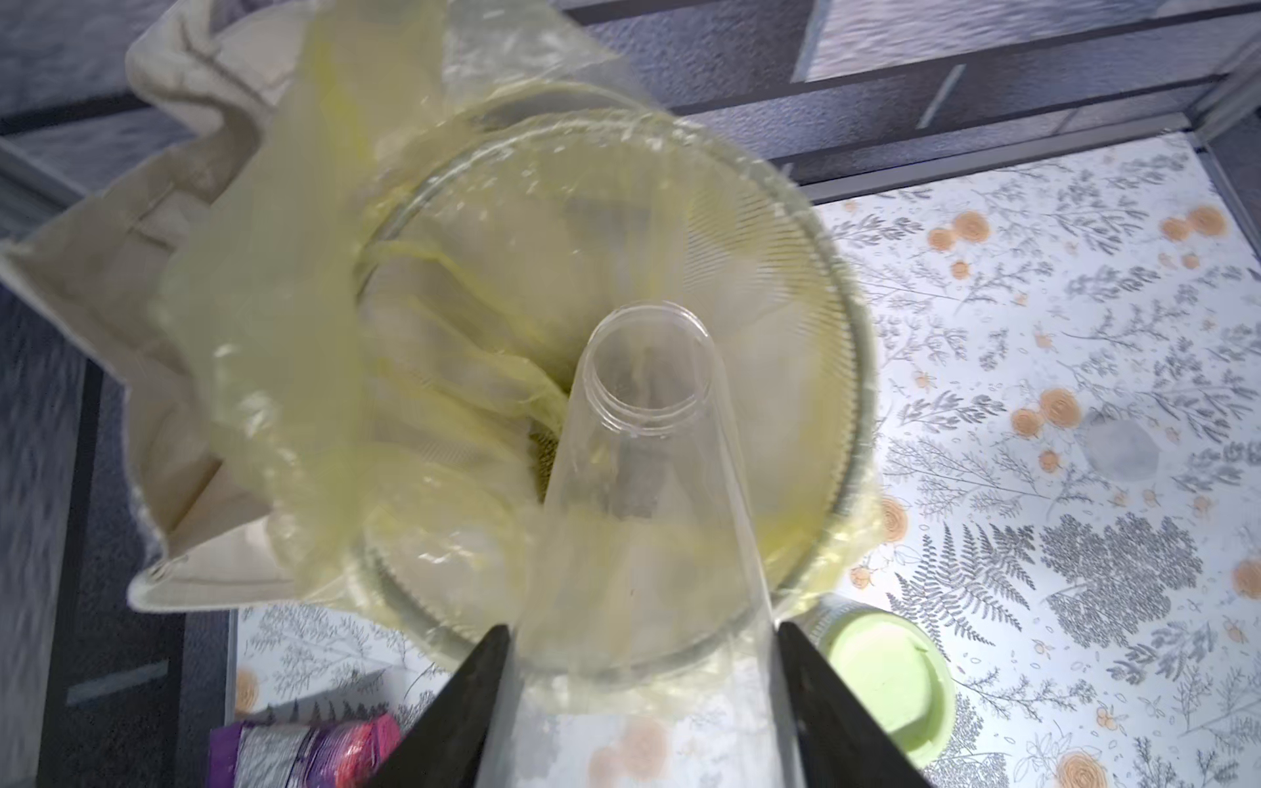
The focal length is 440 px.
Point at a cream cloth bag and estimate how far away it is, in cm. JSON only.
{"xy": [212, 94], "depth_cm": 29.7}
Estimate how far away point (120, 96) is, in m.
0.30
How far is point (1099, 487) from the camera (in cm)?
42.9
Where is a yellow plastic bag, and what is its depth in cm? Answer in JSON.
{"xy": [466, 195], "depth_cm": 21.1}
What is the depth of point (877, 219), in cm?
50.7
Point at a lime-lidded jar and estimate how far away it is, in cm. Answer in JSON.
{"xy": [890, 666], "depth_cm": 27.4}
